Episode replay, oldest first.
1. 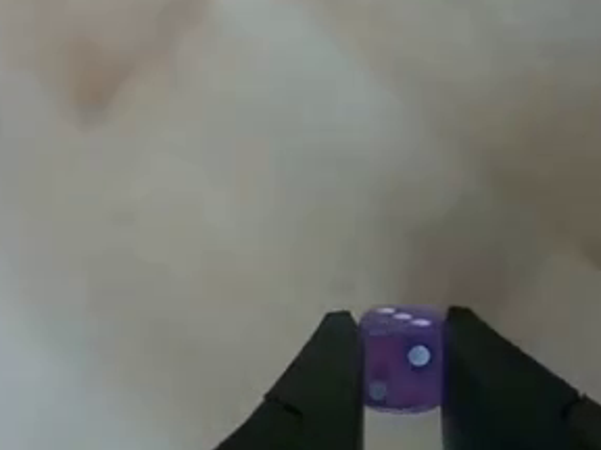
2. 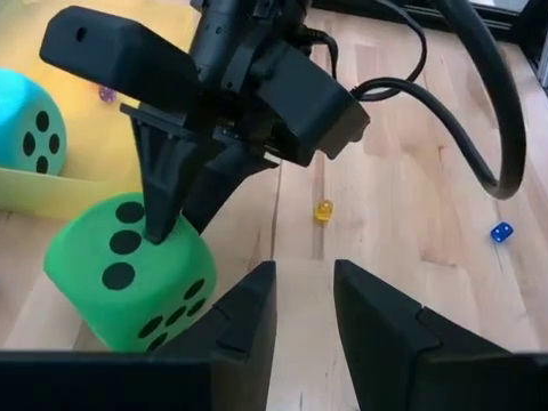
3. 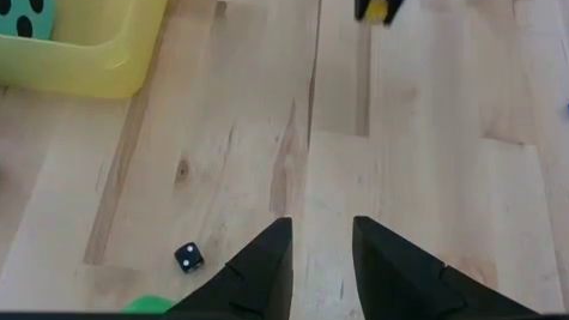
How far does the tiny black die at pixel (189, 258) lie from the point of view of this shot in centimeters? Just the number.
23
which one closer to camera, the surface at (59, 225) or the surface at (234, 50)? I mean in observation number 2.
surface at (234, 50)
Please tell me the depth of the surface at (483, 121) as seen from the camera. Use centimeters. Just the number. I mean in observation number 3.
29
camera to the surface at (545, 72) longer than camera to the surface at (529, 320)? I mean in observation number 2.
Yes.
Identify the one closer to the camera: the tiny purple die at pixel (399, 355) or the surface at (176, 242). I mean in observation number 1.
tiny purple die at pixel (399, 355)
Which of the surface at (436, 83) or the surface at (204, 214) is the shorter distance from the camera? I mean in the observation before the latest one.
surface at (204, 214)
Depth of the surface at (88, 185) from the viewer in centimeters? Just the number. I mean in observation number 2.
25
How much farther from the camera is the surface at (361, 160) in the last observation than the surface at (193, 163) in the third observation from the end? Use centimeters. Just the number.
15
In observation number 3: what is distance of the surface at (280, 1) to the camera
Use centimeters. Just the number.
32
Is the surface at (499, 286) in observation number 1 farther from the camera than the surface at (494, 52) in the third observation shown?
No.
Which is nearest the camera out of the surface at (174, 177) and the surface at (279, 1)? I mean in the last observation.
surface at (174, 177)
